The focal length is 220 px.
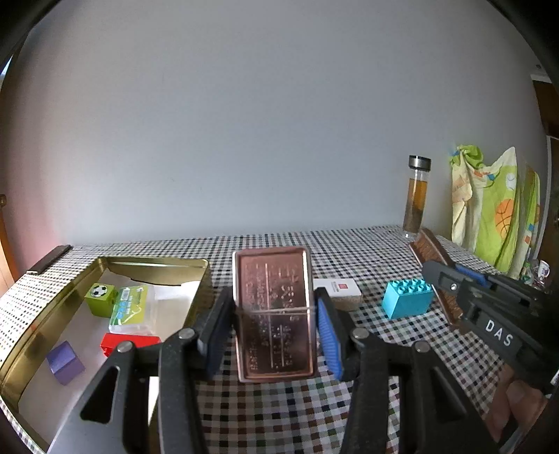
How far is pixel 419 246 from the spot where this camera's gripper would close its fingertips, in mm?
132

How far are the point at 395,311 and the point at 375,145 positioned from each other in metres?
0.429

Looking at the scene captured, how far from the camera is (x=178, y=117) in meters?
0.382

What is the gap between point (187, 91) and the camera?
362 mm

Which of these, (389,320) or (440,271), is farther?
(389,320)

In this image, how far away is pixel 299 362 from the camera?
95mm

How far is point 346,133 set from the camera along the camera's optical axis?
0.450 metres

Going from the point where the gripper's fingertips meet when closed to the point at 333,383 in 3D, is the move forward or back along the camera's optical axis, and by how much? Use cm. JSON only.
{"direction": "forward", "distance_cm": 2.2}

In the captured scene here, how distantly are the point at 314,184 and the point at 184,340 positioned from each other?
46.6cm

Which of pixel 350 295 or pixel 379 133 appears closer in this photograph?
pixel 350 295

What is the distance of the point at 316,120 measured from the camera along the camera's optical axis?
0.430 m

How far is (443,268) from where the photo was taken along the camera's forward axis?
123mm

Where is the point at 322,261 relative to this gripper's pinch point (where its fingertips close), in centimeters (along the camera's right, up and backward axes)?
(8.8, -0.7, -24.1)

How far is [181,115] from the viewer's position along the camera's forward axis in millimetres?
381

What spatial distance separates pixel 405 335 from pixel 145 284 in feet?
1.156

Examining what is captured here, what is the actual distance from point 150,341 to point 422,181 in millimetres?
606

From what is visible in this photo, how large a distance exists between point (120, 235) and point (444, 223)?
3.363 feet

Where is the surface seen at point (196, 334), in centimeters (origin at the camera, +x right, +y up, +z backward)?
(-3.1, -3.9, -7.6)

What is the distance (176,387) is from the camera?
4.7cm

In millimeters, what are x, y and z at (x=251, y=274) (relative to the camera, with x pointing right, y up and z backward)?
(-11, -19, -109)

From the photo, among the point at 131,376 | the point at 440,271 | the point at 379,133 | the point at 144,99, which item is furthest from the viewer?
the point at 379,133

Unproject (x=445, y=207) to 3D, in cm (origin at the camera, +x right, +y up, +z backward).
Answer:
(61.1, 10.7, -57.1)

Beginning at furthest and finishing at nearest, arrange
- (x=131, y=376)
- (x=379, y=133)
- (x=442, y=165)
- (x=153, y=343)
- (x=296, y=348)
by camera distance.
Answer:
(x=442, y=165) → (x=379, y=133) → (x=153, y=343) → (x=296, y=348) → (x=131, y=376)

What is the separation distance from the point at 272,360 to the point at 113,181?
1.759 ft

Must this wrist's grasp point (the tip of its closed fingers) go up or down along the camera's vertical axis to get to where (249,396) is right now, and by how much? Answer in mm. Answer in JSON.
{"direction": "down", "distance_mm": 97}

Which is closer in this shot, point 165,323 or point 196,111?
point 165,323

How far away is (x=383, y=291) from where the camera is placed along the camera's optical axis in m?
0.279
